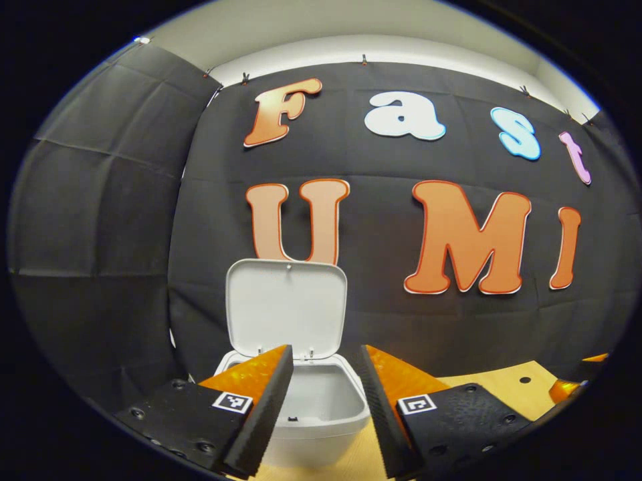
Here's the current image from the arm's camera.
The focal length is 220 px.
Q1. How far does the camera sit from the lid @ (x=285, y=307)?
A1. It's 357 mm away.

Q2. How far does the camera sit from pixel (x=251, y=349)?
A2. It's 347 mm away.

Q3. How far does the camera sit from pixel (x=209, y=335)?
A3. It's 639 mm away.

Q4. How far does the camera sit from pixel (x=378, y=193)?
A4. It's 557 mm away.

Q5. How far does the camera sit from pixel (x=476, y=248)?
A5. It's 470 mm away.

Q6. How far does the camera sit from pixel (x=204, y=217)?
A6. It's 683 mm away.

Q7. Which is closest to the camera between pixel (x=260, y=308) and pixel (x=196, y=268)?
A7. Pixel (x=260, y=308) is closer.

Q8. What's the length of the vector from pixel (x=204, y=217) to the lid @ (x=285, y=307)?
A8. roughly 534 mm

